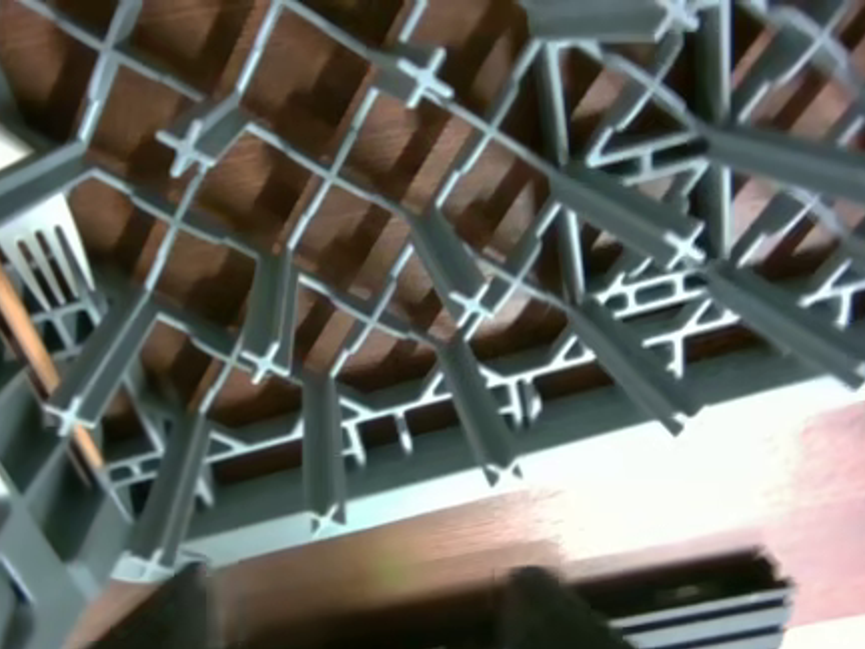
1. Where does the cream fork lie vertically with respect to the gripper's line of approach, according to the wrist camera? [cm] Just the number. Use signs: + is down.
-1.9
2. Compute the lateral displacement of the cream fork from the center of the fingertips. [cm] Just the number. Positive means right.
-10.7
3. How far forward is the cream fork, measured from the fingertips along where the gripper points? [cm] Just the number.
13.7
